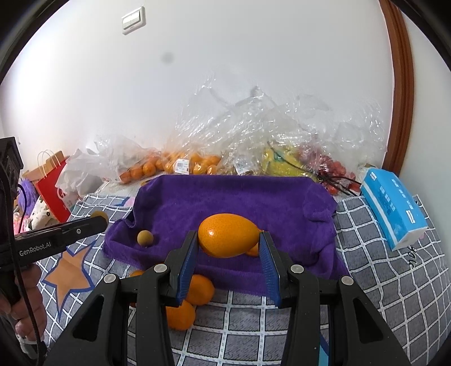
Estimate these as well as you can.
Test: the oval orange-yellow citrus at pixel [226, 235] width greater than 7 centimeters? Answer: no
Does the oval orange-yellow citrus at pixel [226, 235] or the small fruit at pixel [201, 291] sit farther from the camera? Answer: small fruit
